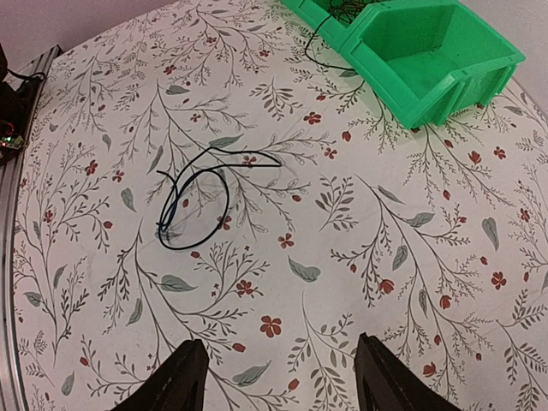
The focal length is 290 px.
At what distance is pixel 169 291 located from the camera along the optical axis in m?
0.22

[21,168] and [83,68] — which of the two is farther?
[83,68]

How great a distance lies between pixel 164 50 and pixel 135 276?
321 millimetres

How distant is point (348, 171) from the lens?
10.02 inches

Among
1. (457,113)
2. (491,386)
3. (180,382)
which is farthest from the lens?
(457,113)

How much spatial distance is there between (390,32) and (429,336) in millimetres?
305

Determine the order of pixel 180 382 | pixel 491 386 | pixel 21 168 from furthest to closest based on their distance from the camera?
pixel 21 168, pixel 491 386, pixel 180 382

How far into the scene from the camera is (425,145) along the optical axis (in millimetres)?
261

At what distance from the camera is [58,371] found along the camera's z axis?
19.1cm

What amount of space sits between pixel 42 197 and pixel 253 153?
0.863ft

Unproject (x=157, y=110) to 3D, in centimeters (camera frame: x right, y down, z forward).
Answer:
(-13.7, -10.9, 31.0)

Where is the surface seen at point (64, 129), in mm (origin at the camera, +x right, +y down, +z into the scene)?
(-288, -101, 319)

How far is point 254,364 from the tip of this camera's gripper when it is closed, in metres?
0.12

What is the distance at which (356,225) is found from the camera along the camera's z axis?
0.762ft

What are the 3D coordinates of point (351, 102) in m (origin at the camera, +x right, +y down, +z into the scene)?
(0.081, -0.107, 0.289)

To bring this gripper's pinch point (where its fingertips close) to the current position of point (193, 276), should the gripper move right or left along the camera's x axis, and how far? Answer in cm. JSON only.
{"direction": "left", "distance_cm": 6.8}

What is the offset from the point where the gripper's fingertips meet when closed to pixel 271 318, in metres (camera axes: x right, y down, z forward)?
(-0.004, 0.033, 0.114)

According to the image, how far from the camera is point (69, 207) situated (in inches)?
10.42

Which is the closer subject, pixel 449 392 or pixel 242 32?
pixel 449 392

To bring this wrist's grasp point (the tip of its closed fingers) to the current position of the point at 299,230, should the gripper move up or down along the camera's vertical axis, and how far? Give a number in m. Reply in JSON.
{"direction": "up", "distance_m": 0.030}

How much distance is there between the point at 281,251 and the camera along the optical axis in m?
0.23

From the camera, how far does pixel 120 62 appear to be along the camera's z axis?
1.209 feet

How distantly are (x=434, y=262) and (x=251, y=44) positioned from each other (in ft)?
1.10

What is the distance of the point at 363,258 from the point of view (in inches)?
8.69

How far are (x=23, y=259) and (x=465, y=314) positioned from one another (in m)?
0.45
